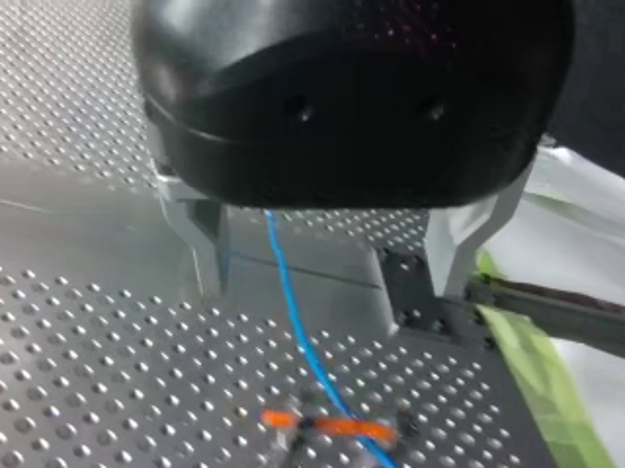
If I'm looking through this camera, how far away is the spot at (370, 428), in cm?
36.2 cm
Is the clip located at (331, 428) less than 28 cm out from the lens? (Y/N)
N
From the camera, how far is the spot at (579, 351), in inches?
19.5 in
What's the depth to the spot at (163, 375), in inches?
13.4 in
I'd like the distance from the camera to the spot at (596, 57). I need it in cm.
103.6 cm
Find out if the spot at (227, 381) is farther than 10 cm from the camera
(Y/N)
Y
